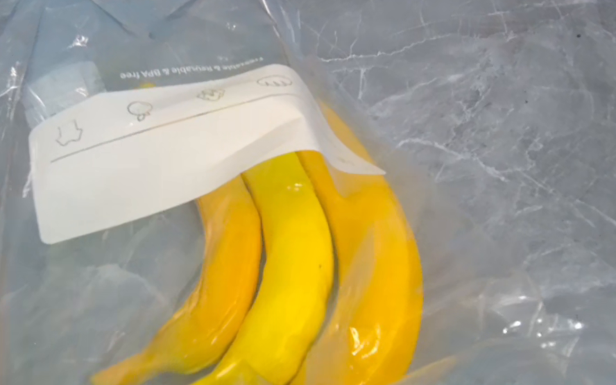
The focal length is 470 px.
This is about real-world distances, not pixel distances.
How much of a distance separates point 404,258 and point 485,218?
0.078m

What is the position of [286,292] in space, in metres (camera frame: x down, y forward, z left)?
(0.043, 0.211, 0.011)

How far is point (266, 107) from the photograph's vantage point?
0.205 metres

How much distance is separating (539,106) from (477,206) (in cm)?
9.0

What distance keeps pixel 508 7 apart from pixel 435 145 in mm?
149

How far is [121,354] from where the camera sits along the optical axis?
212mm

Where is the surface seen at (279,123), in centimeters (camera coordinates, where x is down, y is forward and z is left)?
(-2.7, 20.5, 1.4)

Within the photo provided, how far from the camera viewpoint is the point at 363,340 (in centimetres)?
20.1

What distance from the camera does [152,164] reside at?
188 millimetres

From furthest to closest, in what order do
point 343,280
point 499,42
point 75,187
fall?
point 499,42 → point 343,280 → point 75,187

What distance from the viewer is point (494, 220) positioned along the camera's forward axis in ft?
0.908

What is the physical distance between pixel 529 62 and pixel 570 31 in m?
0.046

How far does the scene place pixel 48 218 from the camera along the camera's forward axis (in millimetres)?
178

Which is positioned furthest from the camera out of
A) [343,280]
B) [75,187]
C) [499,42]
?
[499,42]

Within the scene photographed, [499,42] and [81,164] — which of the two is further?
[499,42]

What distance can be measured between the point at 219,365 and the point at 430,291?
0.113m

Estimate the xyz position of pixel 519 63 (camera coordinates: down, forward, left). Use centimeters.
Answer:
(-7.9, 35.6, -13.7)

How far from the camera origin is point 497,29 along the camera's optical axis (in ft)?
1.238

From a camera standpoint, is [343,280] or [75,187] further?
[343,280]

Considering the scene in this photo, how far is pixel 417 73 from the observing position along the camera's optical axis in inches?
13.64

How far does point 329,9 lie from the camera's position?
0.388 m

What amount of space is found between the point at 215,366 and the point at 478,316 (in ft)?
0.423
